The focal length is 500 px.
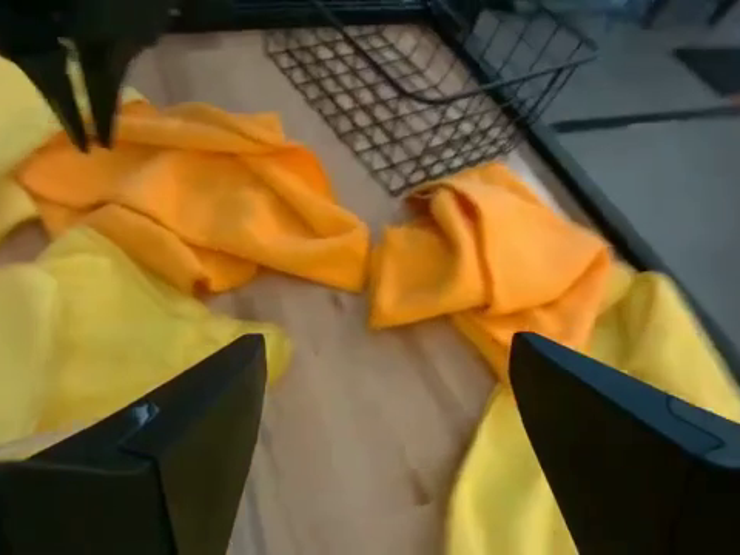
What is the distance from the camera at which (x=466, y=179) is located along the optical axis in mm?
437

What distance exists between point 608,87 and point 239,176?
7.999 ft

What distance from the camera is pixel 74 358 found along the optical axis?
0.289 m

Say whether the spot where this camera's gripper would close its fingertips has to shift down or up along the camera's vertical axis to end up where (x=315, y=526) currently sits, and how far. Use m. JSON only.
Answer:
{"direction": "down", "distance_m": 0.126}

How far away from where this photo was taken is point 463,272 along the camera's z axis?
0.364 metres

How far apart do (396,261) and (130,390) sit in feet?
0.671

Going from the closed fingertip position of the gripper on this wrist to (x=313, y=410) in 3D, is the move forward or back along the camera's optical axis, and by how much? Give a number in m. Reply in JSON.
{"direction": "forward", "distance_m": 0.219}

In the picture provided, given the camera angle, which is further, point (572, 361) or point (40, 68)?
point (40, 68)

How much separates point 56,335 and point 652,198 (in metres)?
2.132

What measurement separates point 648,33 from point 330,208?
10.367ft

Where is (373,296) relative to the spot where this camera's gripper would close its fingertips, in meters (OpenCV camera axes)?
(-0.005, -0.004, 0.265)

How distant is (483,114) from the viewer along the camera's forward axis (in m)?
0.556

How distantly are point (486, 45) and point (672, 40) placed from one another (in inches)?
112.99

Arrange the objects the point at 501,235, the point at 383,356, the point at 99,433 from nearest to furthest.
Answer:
1. the point at 99,433
2. the point at 383,356
3. the point at 501,235

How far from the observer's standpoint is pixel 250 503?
0.947 ft

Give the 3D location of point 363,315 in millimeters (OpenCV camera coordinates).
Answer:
(-5, 28, 379)

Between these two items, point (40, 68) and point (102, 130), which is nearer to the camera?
point (40, 68)

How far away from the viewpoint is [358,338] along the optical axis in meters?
0.367

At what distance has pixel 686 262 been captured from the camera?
5.875 ft

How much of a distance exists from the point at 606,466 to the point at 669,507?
0.041 ft

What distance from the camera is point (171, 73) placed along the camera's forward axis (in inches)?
19.44

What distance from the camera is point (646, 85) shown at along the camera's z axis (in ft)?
8.076

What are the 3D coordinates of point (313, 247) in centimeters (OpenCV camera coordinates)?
(-4.2, -2.3, 37.9)

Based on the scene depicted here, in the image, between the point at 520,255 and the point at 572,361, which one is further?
the point at 520,255

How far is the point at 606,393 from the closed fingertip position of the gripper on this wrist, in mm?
43

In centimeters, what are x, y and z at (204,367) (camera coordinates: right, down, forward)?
(-2.8, 1.5, 8.5)

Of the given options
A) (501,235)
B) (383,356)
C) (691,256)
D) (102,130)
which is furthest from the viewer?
(691,256)
